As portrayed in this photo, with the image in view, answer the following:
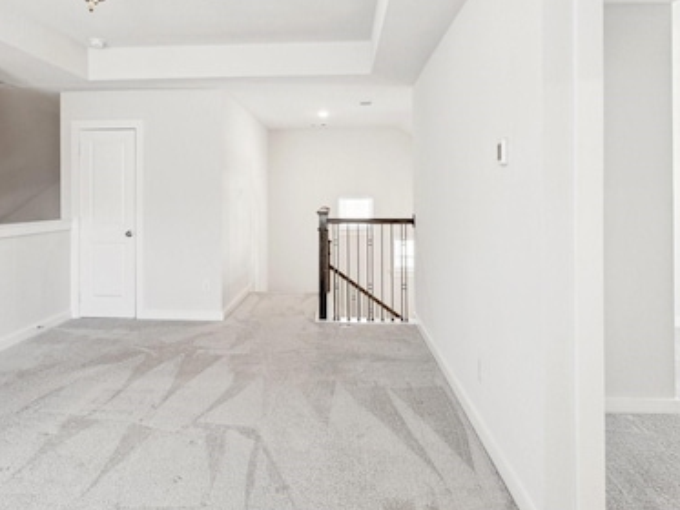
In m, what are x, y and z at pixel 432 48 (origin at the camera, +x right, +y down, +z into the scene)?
(0.71, -1.63, 3.83)

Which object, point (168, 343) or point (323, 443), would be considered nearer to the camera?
point (323, 443)

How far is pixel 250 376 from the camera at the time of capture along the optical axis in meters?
3.67

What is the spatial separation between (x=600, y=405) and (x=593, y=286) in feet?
1.38

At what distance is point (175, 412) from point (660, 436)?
269 centimetres

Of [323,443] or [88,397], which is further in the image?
[88,397]

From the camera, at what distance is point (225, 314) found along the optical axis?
17.9 feet

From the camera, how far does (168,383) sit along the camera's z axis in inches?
138

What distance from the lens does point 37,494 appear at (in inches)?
85.3

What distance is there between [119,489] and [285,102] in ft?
15.5

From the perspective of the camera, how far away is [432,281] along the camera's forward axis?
170 inches

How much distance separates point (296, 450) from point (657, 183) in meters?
2.60

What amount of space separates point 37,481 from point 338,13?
3506 mm

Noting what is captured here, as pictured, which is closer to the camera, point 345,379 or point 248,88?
point 345,379

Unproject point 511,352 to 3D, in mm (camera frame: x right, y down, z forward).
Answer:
(739, 414, 2320)

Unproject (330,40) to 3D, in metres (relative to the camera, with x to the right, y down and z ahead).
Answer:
(-0.10, -1.97, 4.40)

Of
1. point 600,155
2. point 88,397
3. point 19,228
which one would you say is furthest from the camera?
point 19,228

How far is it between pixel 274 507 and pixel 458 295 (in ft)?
5.73

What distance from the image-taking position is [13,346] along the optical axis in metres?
4.25

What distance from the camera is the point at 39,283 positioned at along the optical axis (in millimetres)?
4719

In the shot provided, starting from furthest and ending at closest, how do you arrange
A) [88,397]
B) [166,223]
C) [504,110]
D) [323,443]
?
1. [166,223]
2. [88,397]
3. [323,443]
4. [504,110]

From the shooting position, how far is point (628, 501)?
7.56 feet

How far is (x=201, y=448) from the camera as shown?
2.60 metres
